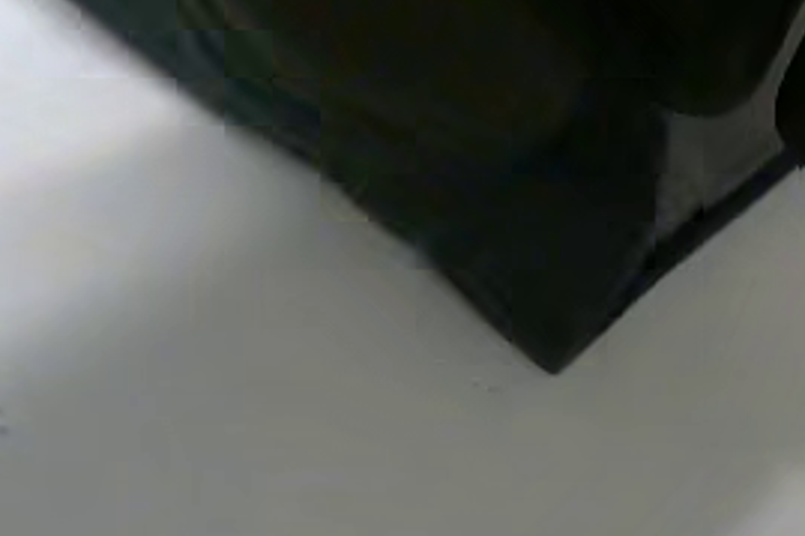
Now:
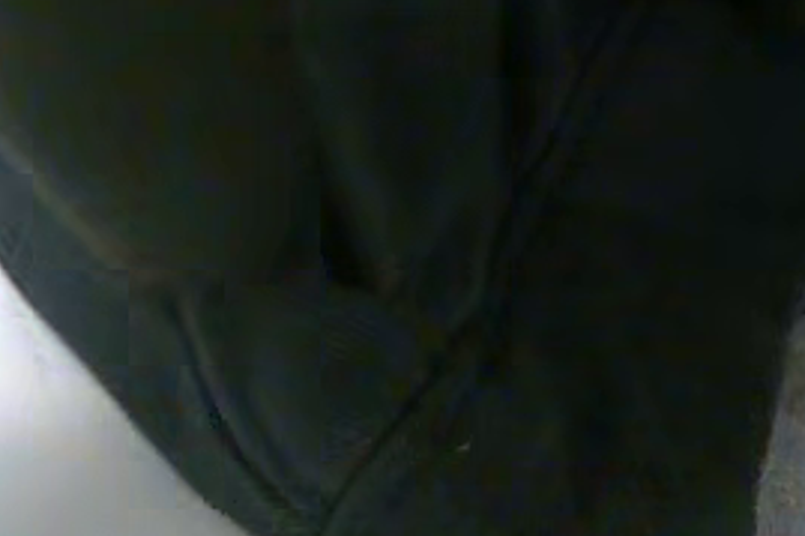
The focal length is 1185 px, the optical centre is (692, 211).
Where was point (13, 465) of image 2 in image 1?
[48, 98]
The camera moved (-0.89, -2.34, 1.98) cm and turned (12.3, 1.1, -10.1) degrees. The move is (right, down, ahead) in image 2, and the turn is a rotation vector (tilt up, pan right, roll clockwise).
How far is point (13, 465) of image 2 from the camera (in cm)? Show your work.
Same point in image 1: (48, 98)
Lens distortion: too large to triangulate
Depth ~ 12.1 cm
